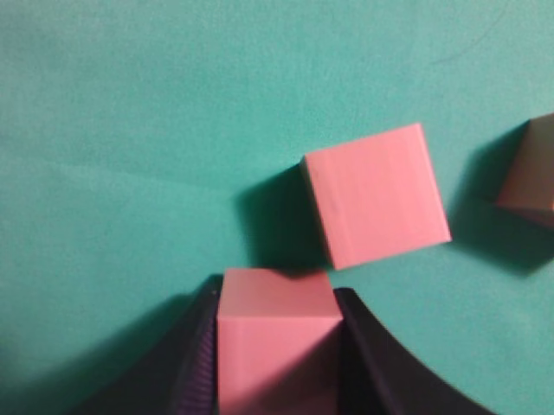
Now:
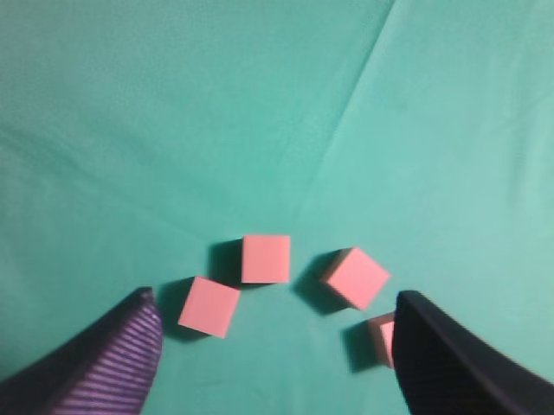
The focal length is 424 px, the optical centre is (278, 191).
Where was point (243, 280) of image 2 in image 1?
[341, 267]
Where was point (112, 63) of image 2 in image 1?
out of view
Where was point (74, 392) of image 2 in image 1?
on the gripper
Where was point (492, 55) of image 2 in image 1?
out of view
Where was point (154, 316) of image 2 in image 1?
on the gripper
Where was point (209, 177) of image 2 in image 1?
[186, 46]
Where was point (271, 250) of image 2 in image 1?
[386, 170]
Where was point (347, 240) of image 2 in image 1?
[539, 95]
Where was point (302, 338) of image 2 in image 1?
[490, 333]
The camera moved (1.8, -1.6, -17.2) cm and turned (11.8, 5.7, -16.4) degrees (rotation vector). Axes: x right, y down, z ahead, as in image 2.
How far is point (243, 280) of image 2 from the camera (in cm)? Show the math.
In image 1: (341, 267)
Lens distortion: small
Without the rotation = (341, 267) rotated by (-11.8, -5.7, 16.4) degrees = (263, 370)
Shift in y = 370 - 280 = 90 px
Pixels from centre = 370 - 191 = 179 px
Depth = (focal length × move down - pixels from centre × move ahead) / shift = (424 × (-1.6) - 179 × (-17.2)) / 90 = (-678.4 - (-3078.8)) / 90 = 2400.4 / 90 = 26.7 cm
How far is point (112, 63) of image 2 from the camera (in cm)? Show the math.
In image 1: out of view, so can't triangulate
Depth by eye ≈ 31.7 cm
